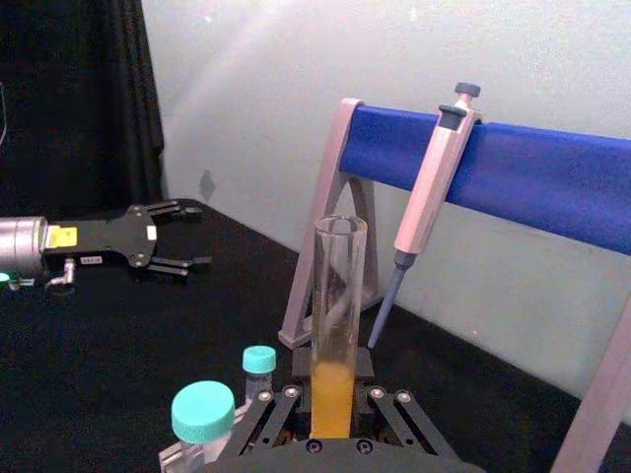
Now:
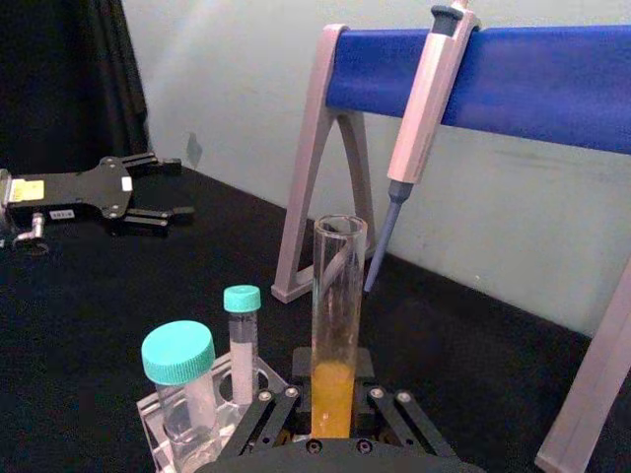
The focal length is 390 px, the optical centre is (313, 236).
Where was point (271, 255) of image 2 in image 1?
[279, 299]
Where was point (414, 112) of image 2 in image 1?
[421, 192]
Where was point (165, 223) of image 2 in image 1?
[185, 272]
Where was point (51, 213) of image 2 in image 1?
[82, 258]
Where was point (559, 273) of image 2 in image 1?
[552, 335]
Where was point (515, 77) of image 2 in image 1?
[511, 168]
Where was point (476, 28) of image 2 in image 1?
[478, 121]
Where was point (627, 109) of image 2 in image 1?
[607, 210]
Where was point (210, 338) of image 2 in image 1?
[232, 401]
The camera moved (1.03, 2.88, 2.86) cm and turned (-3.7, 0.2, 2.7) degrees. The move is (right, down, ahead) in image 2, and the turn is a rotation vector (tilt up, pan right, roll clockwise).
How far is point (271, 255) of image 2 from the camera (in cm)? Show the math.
Match in image 1: (279, 299)
Lens distortion: small
With the camera's turn undone = (279, 299) rotated by (3.7, -0.2, -2.7) degrees = (280, 275)
Shift in y = 275 - 255 = 20 px
Pixels from centre = 275 - 236 = 39 px
Depth = (focal length × move down - pixels from centre × move ahead) / shift = (390 × 2.88 - 39 × 2.86) / 20 = (1123.2 - 111.54) / 20 = 1011.66 / 20 = 50.6 cm
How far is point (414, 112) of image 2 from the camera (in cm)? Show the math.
Match in image 1: (421, 192)
Lens distortion: small
With the camera's turn undone = (421, 192) rotated by (3.7, -0.2, -2.7) degrees = (418, 161)
Shift in y = 161 - 112 = 49 px
Pixels from centre = 161 - 236 = -75 px
Depth = (focal length × move down - pixels from centre × move ahead) / shift = (390 × 2.88 - (-75) × 2.86) / 49 = (1123.2 - (-214.5)) / 49 = 1337.7 / 49 = 27.3 cm
